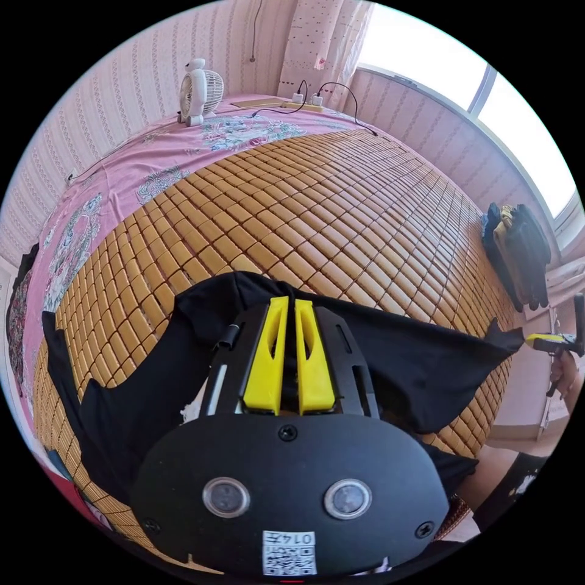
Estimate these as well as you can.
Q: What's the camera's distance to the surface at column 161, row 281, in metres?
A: 0.232 metres
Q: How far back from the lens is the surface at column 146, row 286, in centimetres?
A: 22.5 centimetres
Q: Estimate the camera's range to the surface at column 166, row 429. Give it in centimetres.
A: 15.2 centimetres
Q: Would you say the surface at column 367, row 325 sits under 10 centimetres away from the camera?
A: nope
